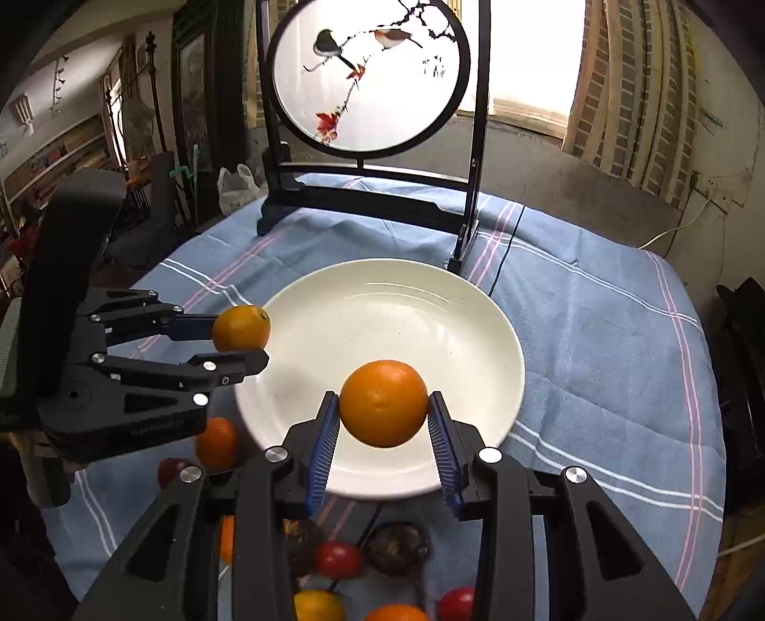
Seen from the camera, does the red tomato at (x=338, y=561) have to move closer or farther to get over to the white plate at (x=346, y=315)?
farther
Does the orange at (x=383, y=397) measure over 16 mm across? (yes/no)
yes
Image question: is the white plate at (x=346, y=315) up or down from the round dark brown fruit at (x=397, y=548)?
up
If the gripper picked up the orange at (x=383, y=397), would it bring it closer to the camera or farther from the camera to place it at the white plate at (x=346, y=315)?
farther
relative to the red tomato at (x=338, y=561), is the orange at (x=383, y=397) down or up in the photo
up
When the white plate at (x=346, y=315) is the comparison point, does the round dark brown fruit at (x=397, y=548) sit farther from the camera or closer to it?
closer
